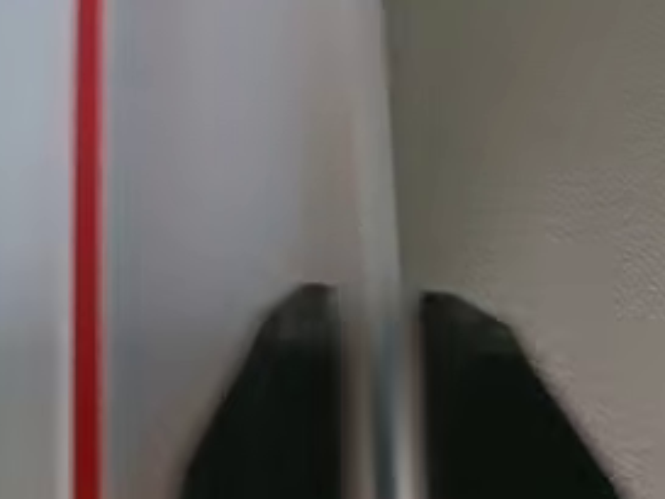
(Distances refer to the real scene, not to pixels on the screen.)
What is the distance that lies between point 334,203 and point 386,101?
0.016 metres

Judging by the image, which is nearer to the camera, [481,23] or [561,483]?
[561,483]

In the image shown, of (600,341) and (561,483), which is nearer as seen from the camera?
(561,483)

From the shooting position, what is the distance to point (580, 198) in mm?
125

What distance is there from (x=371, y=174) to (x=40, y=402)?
0.053 meters

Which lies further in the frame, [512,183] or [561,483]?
[512,183]

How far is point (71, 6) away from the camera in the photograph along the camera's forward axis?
0.140 metres

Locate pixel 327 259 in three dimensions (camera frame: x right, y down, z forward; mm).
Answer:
(-1, 1, 125)

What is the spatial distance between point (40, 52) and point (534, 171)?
72mm

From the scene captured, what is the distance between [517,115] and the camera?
13.0 centimetres

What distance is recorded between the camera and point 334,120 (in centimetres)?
13.1

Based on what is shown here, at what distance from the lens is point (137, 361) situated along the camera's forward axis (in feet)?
0.410

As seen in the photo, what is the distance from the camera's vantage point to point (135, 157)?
0.437 ft

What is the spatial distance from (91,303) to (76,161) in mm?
21

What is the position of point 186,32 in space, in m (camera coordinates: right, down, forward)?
(-0.021, -0.031, 0.138)

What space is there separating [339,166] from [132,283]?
0.032 metres

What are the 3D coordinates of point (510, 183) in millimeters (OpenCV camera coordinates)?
(23, -9, 127)

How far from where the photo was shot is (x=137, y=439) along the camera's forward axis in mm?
122

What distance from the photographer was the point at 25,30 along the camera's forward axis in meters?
0.139

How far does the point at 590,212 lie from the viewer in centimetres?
12.5
